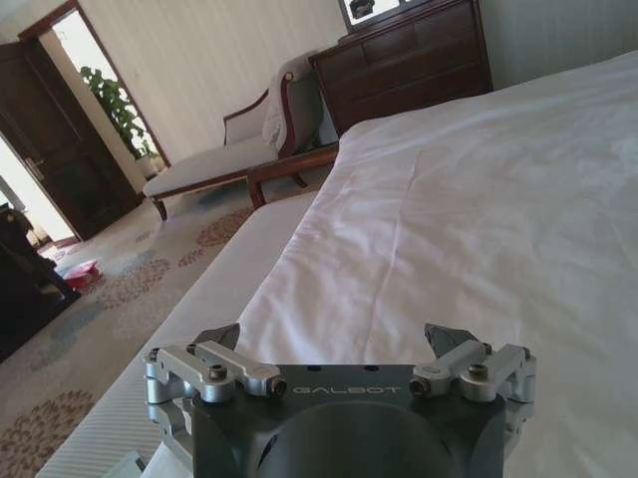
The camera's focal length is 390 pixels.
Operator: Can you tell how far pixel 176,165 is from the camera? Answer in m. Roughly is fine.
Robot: Approx. 3.9 m.
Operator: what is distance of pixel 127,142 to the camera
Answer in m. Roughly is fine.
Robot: Approx. 5.0 m.
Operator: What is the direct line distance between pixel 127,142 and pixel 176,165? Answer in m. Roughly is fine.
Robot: Approx. 1.6 m.
